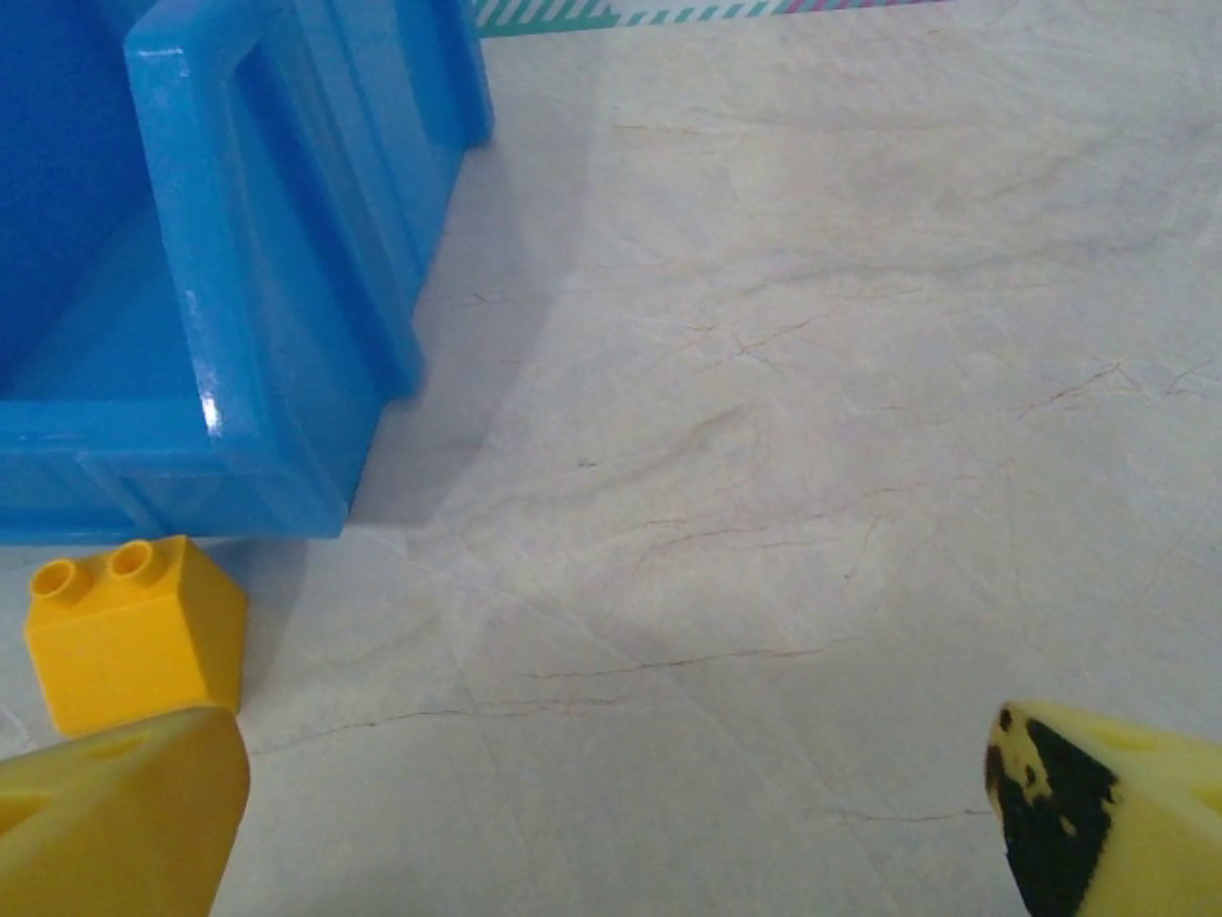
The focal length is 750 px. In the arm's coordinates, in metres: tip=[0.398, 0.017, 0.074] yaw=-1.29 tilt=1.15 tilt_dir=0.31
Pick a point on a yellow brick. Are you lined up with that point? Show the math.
Yellow brick: at (134, 631)
Where the gripper would land if lowered straight down: (640, 857)
Error right in the picture ≈ -0.101 m
Error up in the picture ≈ 0.039 m
Picture right, in the arm's axes = (cos(yaw), sin(yaw)) = (cos(-1.29), sin(-1.29)) = (0.277, -0.961)
Picture up, in the arm's axes = (-sin(yaw), cos(yaw)) = (0.961, 0.277)
Move = error right × picture right + error up × picture up = -0.101 × (0.277, -0.961) + 0.039 × (0.961, 0.277) = (0.010, 0.108) m
Goal = tip + move = (0.398, 0.017) + (0.010, 0.108) = (0.408, 0.125) m
Distance to move = √(0.010² + 0.108²) = 0.108 m
Lined up (within 0.02 m)? 0.108 ≥ 0.02, so no
